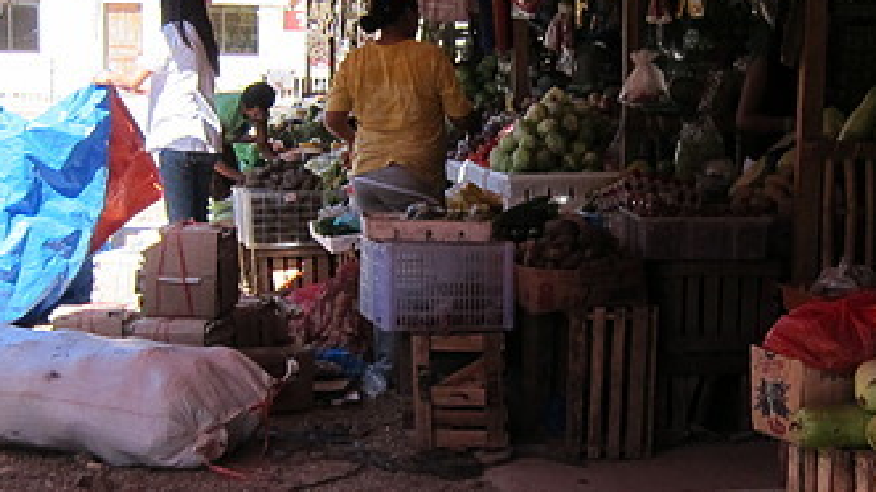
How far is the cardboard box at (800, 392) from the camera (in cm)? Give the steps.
Endpoints: (748, 392), (853, 392)
True span: about 31.2 cm
Span in pixels = 853 - 748 = 105 px
Focal length: about 1530 px
Distance = focal length * true span / span in pixels = 1530 * 31.2 / 105 = 454.6 cm
